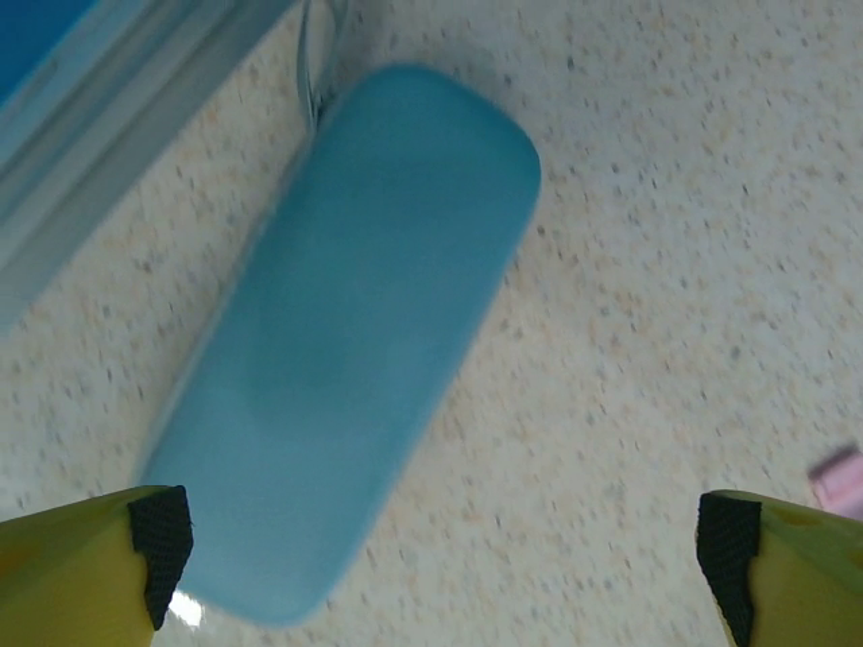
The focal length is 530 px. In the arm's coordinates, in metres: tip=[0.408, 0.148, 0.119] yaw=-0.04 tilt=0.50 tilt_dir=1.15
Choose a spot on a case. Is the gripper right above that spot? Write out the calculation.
Case: pixel (359, 324)
Going straight down, the gripper lands at: (396, 434)
Error right in the image ~ -0.011 m
Error up in the image ~ 0.034 m
Image right, in the arm's axes = (cos(yaw), sin(yaw)) = (cos(-0.04), sin(-0.04)) = (0.999, -0.040)
Image up, in the arm's axes = (-sin(yaw), cos(yaw)) = (0.040, 0.999)
Move = error right * image right + error up * image up = -0.011 * (0.999, -0.040) + 0.034 * (0.040, 0.999) = (-0.010, 0.034) m
New position = tip + move = (0.408, 0.148) + (-0.010, 0.034) = (0.398, 0.182) m
Distance to move = sqrt((-0.010)**2 + 0.034**2) = 0.035 m
Lined up (within 0.02 m)? 0.035 >= 0.02, so no
